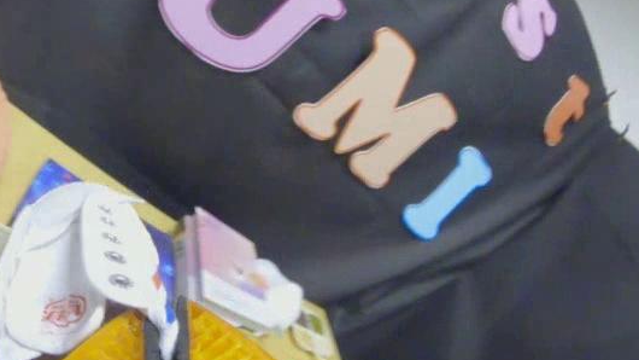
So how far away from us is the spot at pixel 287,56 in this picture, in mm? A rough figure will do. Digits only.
769

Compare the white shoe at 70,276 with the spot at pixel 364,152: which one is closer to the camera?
white shoe at 70,276

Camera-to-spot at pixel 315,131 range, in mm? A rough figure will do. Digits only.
873

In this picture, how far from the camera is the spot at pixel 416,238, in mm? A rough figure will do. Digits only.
1146

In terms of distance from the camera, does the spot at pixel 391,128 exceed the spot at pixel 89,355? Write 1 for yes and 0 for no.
1

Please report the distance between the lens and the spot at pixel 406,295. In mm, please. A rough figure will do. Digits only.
1220

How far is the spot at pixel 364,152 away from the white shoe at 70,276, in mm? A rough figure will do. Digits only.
851

